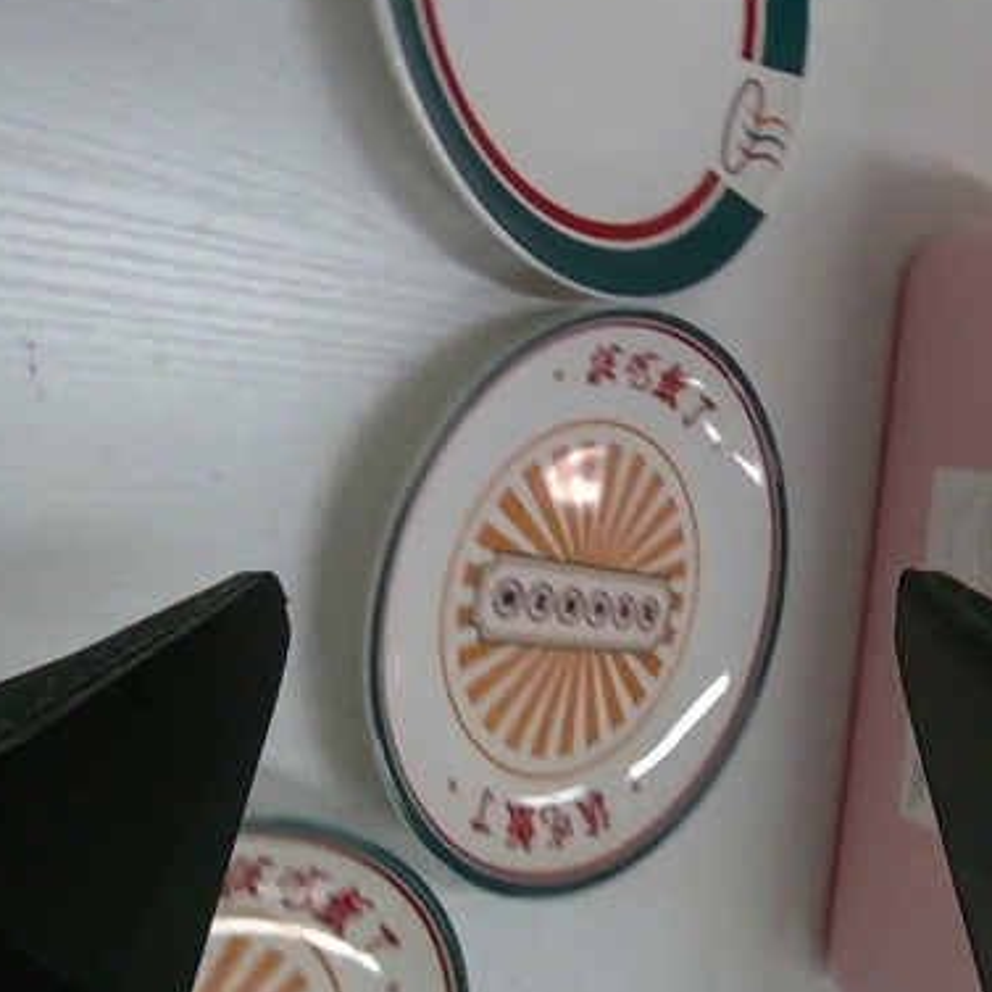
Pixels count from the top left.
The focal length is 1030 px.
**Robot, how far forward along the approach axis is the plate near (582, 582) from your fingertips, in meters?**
0.094 m.

